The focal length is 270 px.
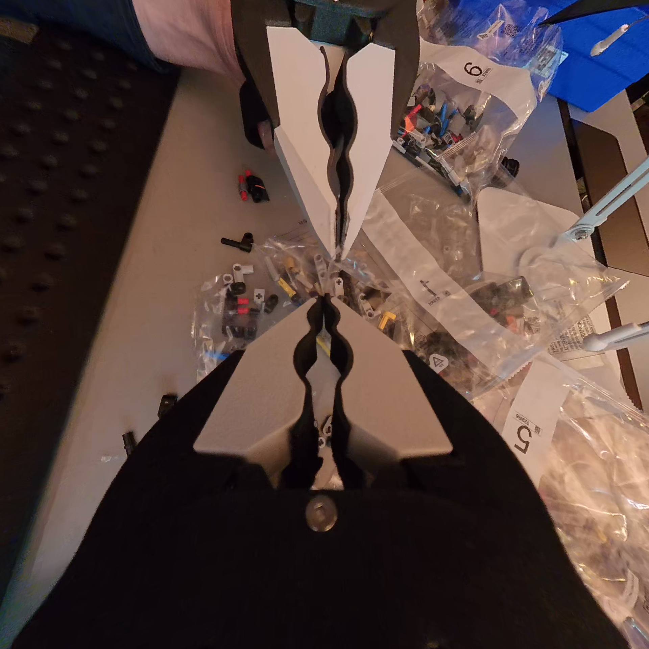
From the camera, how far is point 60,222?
17.9 centimetres

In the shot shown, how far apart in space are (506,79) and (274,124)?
31.1 cm

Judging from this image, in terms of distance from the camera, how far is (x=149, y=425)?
180 mm

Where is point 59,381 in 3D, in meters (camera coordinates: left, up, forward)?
(0.160, -0.035, 0.164)

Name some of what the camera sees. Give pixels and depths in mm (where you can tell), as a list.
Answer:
- small clear parts bag [245,298]
- grey table [147,267]: 206 mm

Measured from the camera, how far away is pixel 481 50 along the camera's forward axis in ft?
0.986

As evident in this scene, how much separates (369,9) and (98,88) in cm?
21.7

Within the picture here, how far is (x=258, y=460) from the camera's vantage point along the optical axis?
0.064 meters

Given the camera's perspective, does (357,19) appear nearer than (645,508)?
Yes

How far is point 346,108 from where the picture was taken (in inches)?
5.36

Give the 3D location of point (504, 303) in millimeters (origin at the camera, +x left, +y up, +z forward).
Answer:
(-171, 20, 259)

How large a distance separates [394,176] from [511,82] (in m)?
0.149

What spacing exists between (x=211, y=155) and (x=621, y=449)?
42.4 cm

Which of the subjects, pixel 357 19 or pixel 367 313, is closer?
pixel 357 19

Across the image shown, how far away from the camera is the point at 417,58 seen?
0.137 m

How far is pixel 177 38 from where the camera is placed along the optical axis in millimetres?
198

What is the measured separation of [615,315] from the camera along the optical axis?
1.066ft

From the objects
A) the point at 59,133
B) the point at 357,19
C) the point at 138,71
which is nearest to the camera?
the point at 357,19
